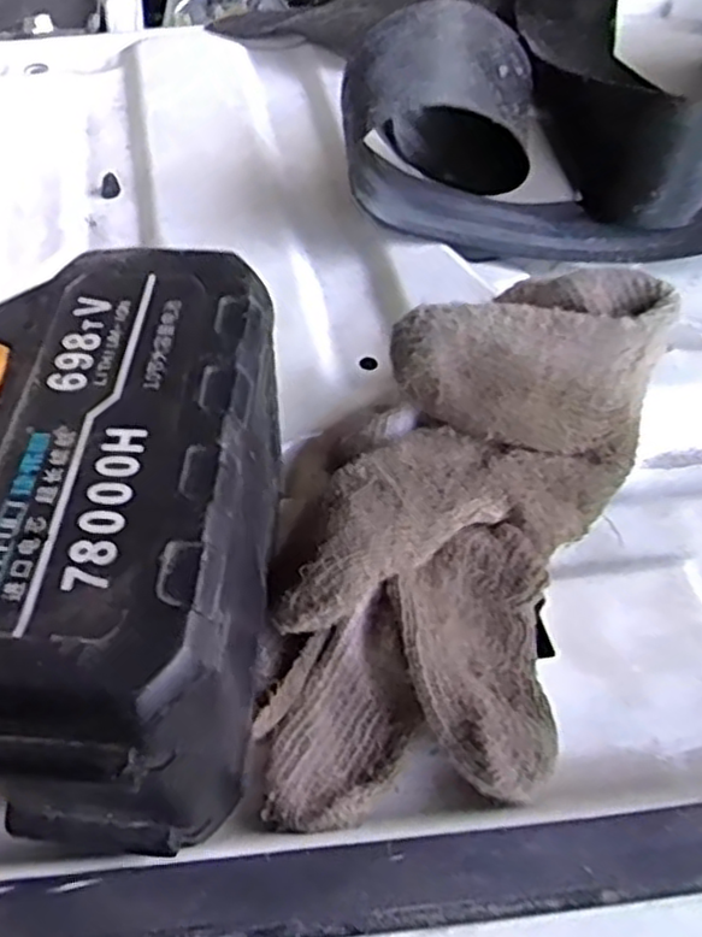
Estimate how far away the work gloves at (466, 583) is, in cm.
20.1
